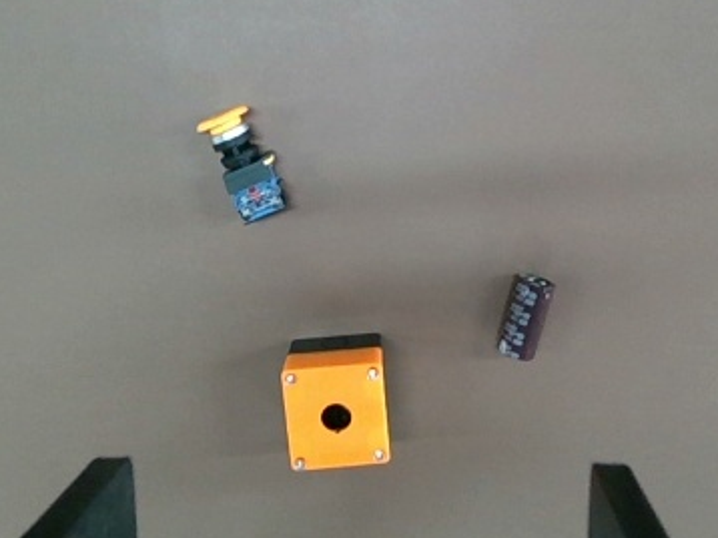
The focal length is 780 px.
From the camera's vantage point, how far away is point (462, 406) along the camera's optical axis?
630 mm

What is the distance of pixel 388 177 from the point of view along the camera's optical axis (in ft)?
1.907

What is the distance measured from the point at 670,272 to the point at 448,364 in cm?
19.0

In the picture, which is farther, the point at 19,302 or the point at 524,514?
the point at 524,514

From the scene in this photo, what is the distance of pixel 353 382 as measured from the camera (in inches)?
22.08

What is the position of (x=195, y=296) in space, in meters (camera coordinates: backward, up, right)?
(-0.610, -0.020, -0.124)

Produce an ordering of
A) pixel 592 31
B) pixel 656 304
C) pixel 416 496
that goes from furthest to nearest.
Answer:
1. pixel 416 496
2. pixel 656 304
3. pixel 592 31

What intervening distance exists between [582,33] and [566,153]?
0.090 metres

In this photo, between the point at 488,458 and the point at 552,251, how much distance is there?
0.179m

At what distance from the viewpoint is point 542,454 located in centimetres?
64.0

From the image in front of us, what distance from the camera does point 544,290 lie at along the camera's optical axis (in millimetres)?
577

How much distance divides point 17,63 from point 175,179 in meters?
0.138

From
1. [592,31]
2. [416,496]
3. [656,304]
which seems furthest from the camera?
[416,496]

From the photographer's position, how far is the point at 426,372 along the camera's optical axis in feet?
2.042

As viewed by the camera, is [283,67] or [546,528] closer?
[283,67]

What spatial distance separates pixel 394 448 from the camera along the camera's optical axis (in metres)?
0.641

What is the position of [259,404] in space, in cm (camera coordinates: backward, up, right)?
(-63.3, -10.6, -7.7)

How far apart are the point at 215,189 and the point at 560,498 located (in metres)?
0.376

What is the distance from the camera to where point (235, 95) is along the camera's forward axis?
1.862 feet

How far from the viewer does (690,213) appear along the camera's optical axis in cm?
58.2

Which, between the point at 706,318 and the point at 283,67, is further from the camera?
the point at 706,318

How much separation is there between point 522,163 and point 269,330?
0.764 ft

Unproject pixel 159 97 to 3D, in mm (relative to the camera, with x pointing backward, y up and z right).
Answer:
(-569, 125, -145)
